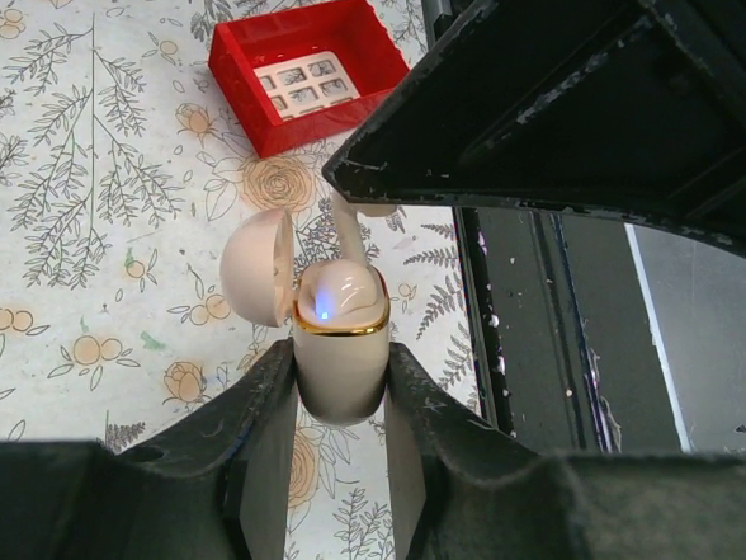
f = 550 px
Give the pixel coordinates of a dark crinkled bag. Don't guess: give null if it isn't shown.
null

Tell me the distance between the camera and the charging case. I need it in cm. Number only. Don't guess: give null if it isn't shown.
11.7

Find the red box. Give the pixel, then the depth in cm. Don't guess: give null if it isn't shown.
<308, 71>, 32.8 centimeters

